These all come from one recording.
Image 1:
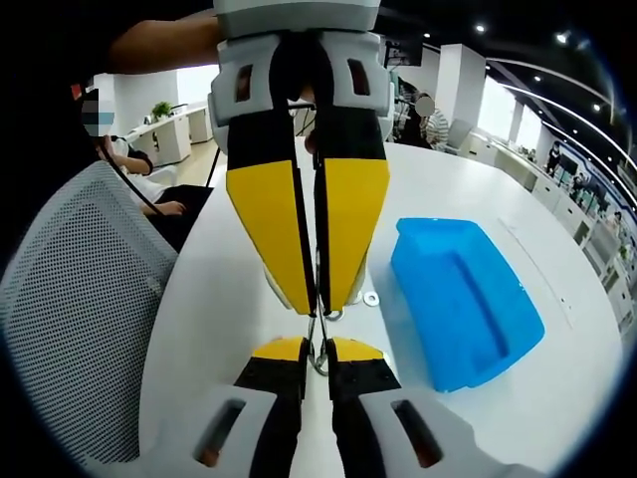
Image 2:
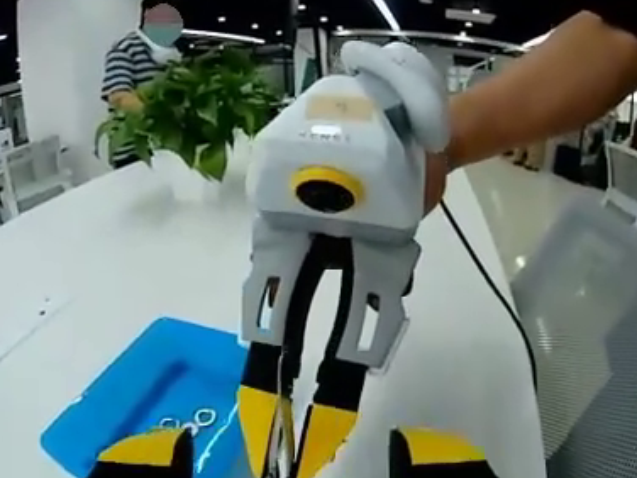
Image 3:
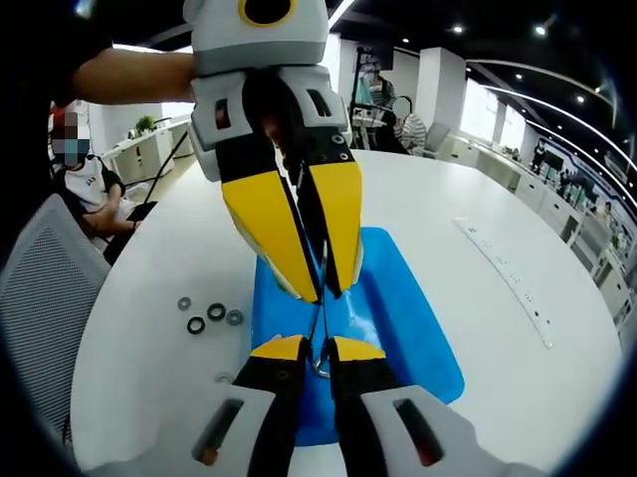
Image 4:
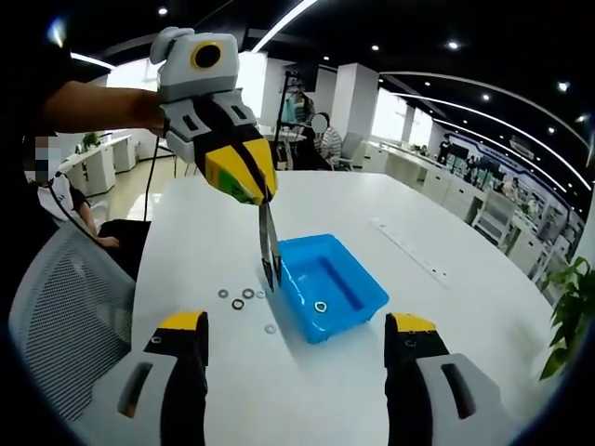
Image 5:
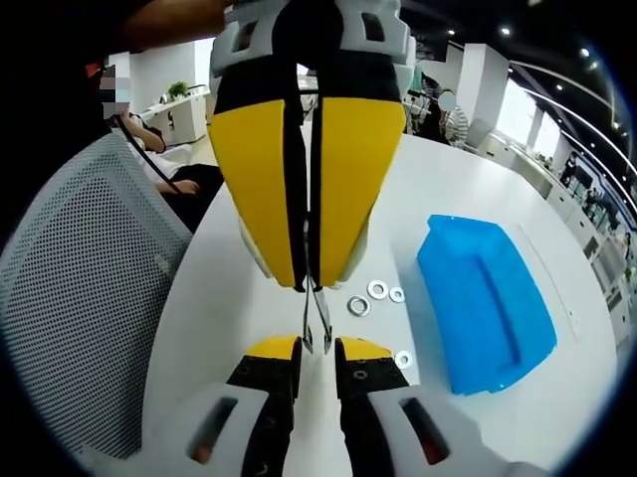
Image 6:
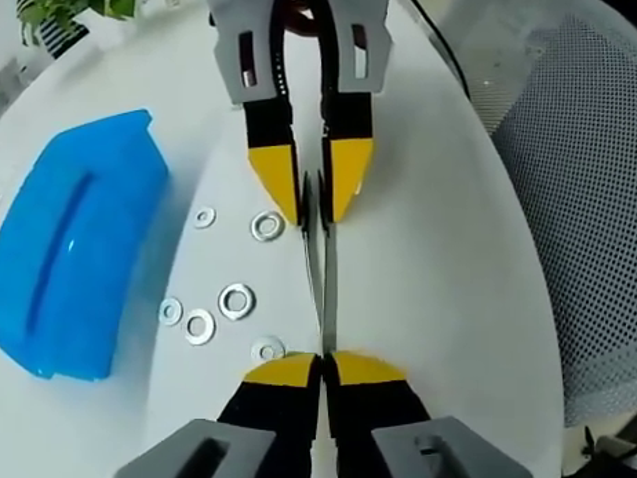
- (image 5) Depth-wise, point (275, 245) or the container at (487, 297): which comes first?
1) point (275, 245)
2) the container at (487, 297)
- 1
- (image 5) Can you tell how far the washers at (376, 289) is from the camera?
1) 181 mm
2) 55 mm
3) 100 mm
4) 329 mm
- 1
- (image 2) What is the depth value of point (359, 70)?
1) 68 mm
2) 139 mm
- 2
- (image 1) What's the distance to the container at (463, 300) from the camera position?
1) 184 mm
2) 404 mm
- 1
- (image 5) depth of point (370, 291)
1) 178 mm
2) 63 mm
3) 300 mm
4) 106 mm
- 1
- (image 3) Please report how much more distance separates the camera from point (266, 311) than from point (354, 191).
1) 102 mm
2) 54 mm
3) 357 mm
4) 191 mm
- 1
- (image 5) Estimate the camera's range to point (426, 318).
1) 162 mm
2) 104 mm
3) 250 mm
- 1
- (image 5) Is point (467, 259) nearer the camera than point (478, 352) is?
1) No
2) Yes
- 1
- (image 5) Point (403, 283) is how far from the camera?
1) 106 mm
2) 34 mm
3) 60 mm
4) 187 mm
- 4
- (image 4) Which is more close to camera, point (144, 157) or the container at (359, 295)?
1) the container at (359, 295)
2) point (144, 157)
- 1
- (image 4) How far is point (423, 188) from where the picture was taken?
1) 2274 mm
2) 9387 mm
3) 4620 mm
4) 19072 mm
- 1
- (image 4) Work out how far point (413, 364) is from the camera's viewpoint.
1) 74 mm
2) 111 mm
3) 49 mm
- 1
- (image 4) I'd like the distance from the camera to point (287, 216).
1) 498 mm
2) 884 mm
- 1
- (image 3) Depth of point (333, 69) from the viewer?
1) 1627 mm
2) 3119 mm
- 2
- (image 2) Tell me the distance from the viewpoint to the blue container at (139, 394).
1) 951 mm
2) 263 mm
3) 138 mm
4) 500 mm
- 2
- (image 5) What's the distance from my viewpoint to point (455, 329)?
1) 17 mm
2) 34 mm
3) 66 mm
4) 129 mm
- 4
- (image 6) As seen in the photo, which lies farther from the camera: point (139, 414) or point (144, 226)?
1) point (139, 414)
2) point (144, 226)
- 2
